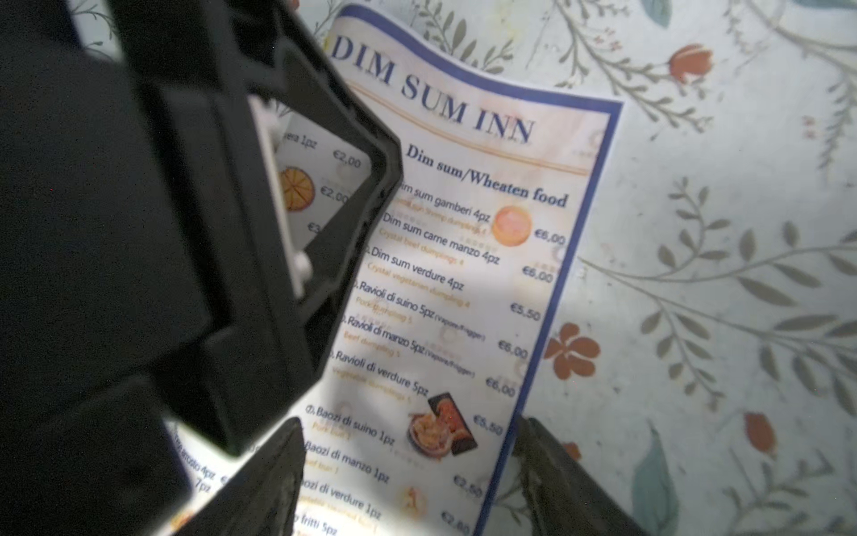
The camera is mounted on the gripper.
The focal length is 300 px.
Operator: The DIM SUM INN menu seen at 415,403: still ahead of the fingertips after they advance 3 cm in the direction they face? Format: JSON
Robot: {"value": false}
